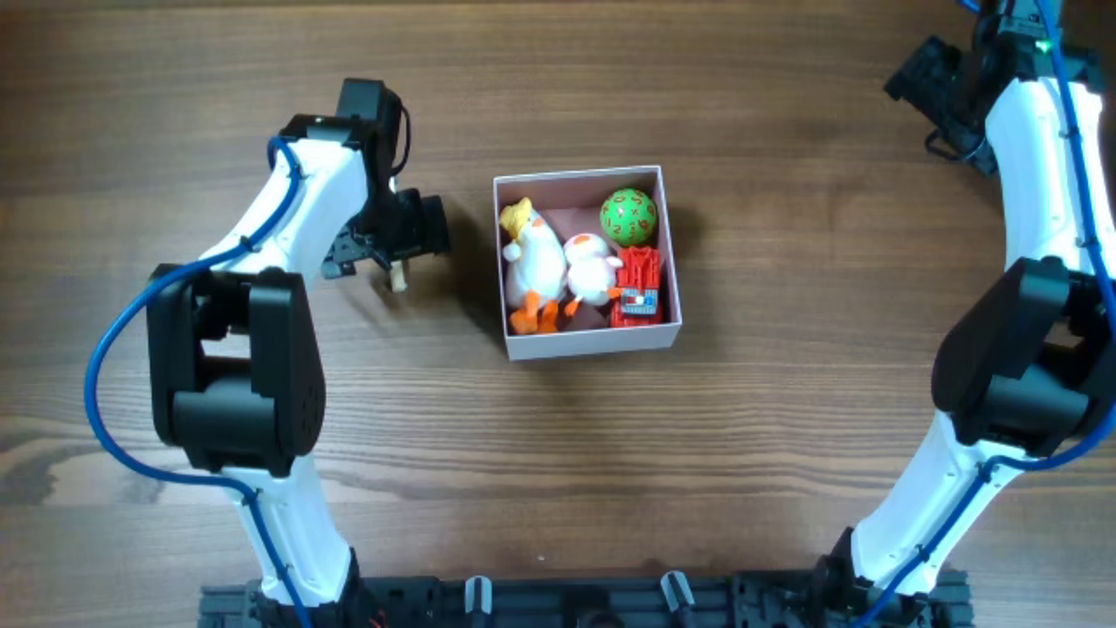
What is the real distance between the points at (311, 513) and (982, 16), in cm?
69.2
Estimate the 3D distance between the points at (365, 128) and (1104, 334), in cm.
55.9
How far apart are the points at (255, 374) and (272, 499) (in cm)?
11.5
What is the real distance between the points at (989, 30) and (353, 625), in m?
0.754
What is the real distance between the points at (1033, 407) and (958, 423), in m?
0.048
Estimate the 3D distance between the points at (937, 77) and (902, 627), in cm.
51.6
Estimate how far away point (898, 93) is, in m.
0.810
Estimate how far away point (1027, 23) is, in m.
0.646
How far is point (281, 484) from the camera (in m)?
0.545
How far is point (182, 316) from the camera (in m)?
0.486
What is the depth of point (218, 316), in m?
0.524
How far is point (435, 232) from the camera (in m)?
0.850
